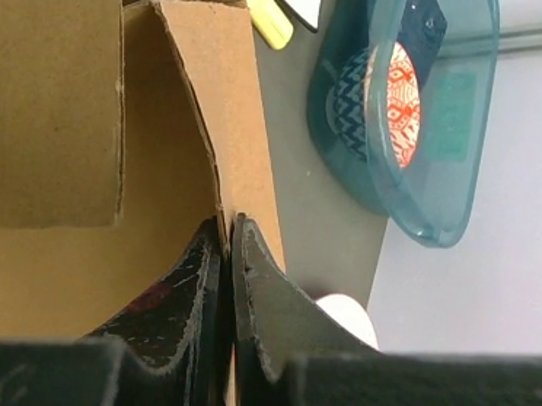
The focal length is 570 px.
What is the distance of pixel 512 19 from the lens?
73.7 centimetres

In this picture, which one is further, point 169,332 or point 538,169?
point 538,169

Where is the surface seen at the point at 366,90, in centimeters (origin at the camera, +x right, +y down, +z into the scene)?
(7.3, -8.7, 43.8)

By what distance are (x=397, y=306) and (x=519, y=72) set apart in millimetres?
343

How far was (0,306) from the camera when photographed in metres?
0.20

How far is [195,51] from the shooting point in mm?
121

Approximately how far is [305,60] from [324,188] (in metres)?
0.12

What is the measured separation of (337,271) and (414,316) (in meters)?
0.13

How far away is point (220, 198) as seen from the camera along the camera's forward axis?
4.95 inches

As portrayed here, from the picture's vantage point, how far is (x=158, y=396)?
1.75 inches

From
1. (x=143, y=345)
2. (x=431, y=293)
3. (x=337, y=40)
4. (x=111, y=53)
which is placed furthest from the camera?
(x=431, y=293)

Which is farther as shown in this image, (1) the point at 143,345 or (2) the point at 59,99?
(2) the point at 59,99

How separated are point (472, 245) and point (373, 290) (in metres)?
0.12

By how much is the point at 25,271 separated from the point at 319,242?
360 millimetres

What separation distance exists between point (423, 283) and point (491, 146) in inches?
7.46

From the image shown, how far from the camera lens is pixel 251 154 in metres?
0.15

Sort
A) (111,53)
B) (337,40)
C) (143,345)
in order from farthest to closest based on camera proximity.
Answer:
(337,40) → (111,53) → (143,345)

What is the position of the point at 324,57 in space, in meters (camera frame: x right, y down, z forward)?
(0.049, -0.134, 0.520)

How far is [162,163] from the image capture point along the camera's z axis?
0.515 feet

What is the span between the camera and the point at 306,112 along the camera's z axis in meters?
0.50

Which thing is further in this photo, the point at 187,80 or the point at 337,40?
the point at 337,40

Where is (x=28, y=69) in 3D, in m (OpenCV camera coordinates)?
(-0.047, -0.026, 0.105)

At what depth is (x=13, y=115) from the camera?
0.11 meters
